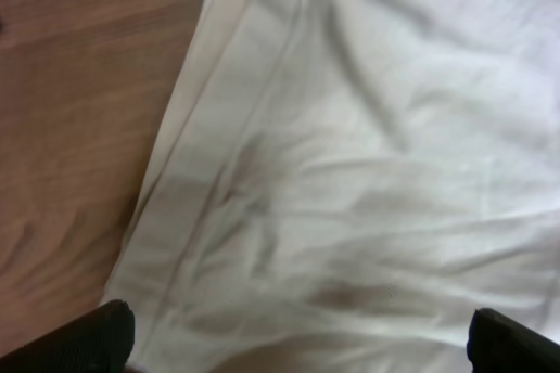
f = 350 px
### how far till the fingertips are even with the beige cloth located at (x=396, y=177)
About 11.4 centimeters, forward only.

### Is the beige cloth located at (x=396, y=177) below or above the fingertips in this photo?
In the photo, the beige cloth located at (x=396, y=177) is above the fingertips.

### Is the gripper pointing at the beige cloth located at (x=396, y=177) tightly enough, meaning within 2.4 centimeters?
Nope

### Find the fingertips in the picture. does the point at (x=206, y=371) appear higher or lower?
In the picture, the point at (x=206, y=371) appears lower than the fingertips.

